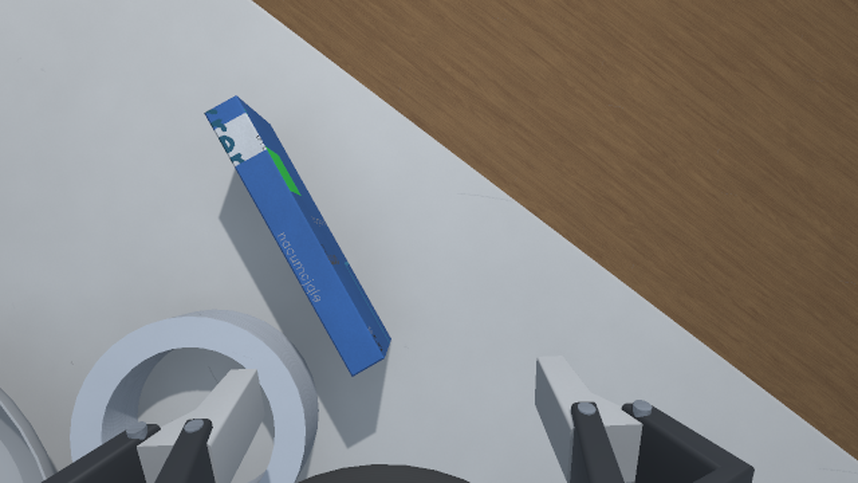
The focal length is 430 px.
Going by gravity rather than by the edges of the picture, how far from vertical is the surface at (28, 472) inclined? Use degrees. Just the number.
68
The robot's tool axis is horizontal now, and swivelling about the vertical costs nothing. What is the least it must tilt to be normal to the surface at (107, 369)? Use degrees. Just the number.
90
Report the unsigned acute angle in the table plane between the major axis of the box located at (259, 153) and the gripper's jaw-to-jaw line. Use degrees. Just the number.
63
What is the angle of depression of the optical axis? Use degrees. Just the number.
88
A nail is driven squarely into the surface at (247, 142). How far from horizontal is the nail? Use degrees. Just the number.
90
